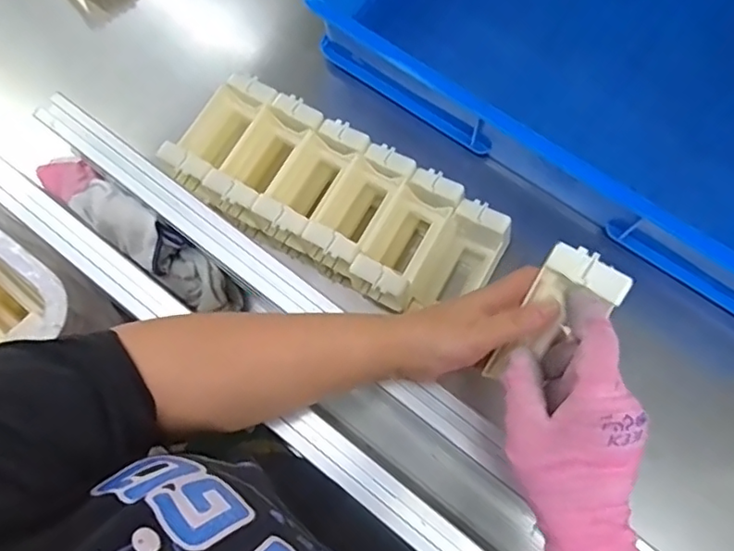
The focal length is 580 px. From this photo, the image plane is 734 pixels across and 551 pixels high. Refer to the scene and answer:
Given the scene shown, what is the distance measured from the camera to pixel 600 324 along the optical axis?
0.31 meters

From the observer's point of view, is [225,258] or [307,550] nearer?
[307,550]

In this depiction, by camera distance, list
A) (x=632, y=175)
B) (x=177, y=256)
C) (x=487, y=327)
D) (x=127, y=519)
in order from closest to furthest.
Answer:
(x=127, y=519) < (x=487, y=327) < (x=177, y=256) < (x=632, y=175)

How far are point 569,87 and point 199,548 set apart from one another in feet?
1.96

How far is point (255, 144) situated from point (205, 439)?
0.29 meters

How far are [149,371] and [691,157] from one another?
1.946ft

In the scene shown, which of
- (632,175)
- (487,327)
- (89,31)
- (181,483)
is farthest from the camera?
(89,31)

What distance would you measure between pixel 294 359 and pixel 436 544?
0.17 metres

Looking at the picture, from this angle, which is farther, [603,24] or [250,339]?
[603,24]

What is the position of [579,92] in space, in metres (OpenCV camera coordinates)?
(0.240, -0.207, 0.644)

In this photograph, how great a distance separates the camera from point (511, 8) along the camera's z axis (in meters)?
0.67

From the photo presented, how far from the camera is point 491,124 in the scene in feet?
2.02

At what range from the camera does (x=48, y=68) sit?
0.79 metres

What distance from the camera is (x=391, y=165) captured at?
1.780ft

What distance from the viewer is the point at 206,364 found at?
0.35m

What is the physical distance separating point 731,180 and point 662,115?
103mm

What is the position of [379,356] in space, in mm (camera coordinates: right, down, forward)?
(8, 51, 369)

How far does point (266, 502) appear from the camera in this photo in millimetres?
302

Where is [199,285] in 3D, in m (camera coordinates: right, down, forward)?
(-0.147, 0.009, 0.516)

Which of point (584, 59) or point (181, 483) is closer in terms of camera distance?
point (181, 483)

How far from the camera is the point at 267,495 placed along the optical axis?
314 mm

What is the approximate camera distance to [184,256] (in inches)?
19.92

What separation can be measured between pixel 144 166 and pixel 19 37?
0.43m
